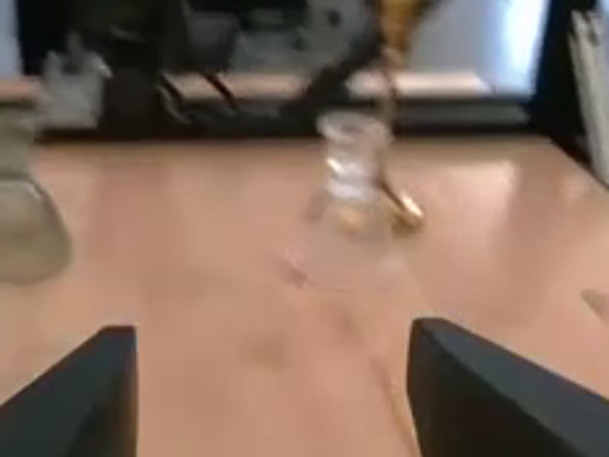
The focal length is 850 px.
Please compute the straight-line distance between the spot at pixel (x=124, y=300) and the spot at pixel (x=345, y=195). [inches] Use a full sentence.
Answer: From the spot at pixel (x=124, y=300) to the spot at pixel (x=345, y=195) it is 6 inches.
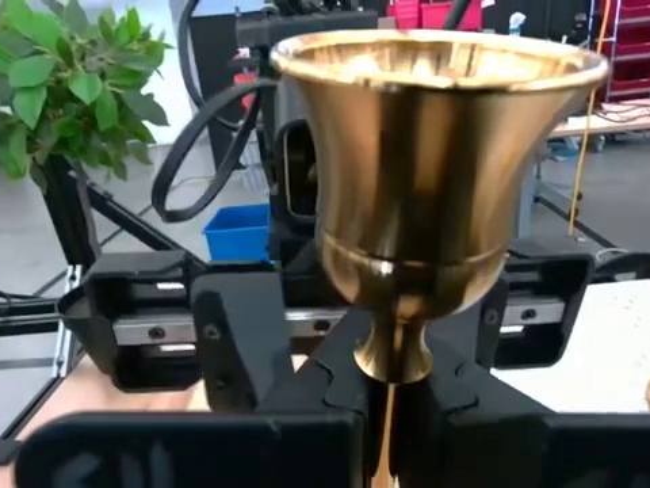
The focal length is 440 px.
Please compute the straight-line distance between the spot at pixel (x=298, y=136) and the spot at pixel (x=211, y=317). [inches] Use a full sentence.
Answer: From the spot at pixel (x=298, y=136) to the spot at pixel (x=211, y=317) it is 4 inches.
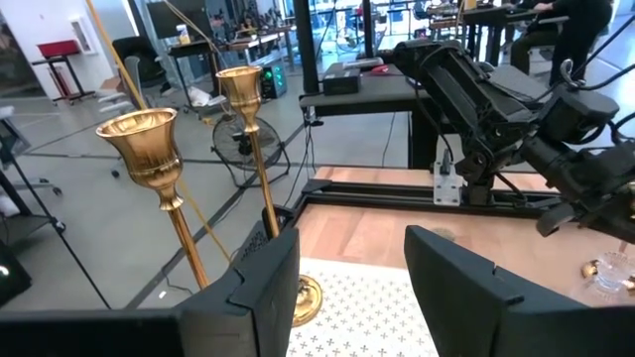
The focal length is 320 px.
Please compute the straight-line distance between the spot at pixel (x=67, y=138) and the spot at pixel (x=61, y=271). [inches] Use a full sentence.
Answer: From the spot at pixel (x=67, y=138) to the spot at pixel (x=61, y=271) it is 120 inches.
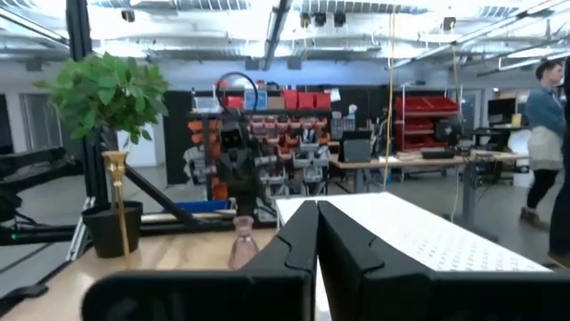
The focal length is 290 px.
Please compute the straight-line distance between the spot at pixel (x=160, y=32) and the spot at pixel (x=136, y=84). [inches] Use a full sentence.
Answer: From the spot at pixel (x=160, y=32) to the spot at pixel (x=136, y=84) it is 177 inches.
